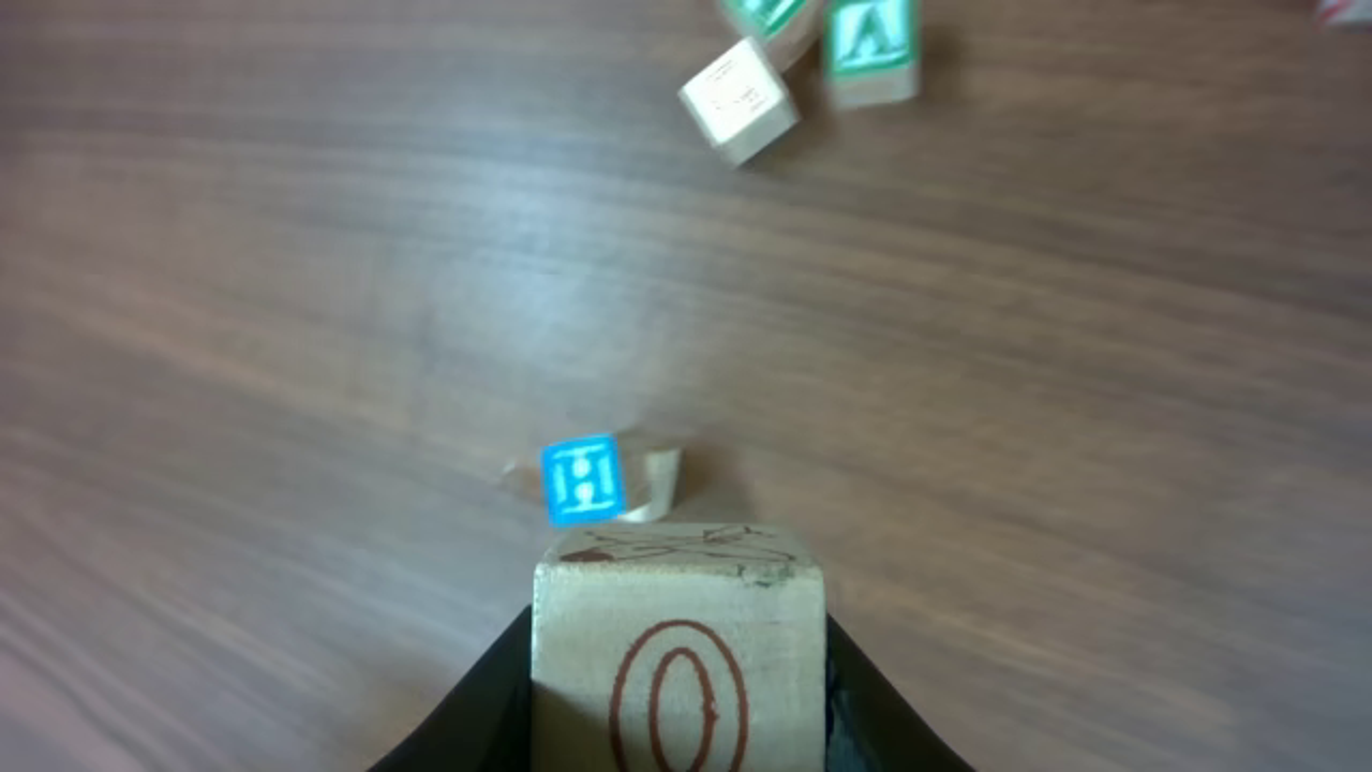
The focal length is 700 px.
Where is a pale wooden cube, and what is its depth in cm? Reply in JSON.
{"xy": [678, 607], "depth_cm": 7.5}
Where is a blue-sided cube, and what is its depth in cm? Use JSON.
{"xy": [584, 479], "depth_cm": 25.3}
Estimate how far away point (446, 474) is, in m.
0.346
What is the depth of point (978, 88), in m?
0.268
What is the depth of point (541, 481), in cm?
32.9
